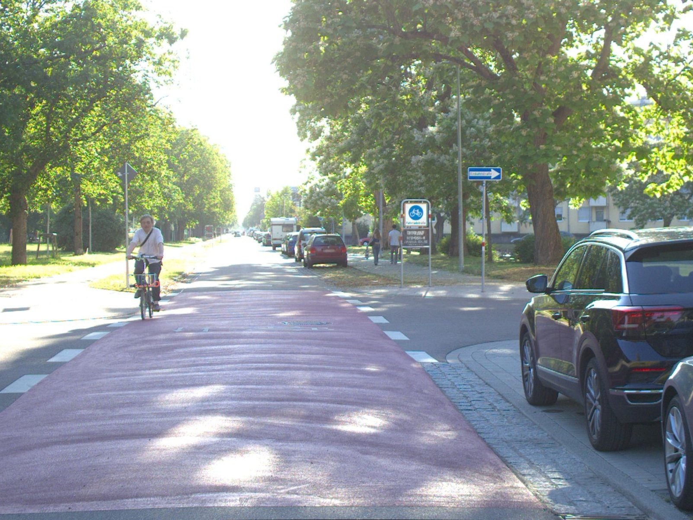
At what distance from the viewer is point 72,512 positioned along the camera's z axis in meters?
8.46

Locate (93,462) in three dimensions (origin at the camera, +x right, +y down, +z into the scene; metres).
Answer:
(-1.77, 1.40, 10.39)

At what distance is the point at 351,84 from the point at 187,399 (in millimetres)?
30578

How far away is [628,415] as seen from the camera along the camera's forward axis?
33.0ft

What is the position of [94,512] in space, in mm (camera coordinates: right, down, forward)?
(-1444, 1434, 8498)

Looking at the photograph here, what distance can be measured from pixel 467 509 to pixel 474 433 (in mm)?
3191

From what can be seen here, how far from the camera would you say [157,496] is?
8921 mm

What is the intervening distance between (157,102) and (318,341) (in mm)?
32973

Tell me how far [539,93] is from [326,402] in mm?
29088

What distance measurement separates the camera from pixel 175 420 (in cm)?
1222

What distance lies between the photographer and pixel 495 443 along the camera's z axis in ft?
36.7

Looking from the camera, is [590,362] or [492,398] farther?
[492,398]

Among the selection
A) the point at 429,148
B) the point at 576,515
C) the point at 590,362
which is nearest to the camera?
the point at 576,515

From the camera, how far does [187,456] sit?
10.4 m

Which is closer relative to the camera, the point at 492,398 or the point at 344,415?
the point at 344,415

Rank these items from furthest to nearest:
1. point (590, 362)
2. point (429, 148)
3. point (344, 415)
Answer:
point (429, 148) → point (344, 415) → point (590, 362)

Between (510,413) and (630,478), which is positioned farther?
(510,413)

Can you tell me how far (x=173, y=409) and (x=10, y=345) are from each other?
6976 millimetres

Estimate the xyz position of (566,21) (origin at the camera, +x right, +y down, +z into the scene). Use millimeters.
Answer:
(5790, -6222, 38972)

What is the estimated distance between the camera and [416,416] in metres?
12.6

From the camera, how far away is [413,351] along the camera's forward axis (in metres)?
18.8

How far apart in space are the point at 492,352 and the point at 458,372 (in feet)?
7.61

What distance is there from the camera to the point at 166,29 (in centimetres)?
4701
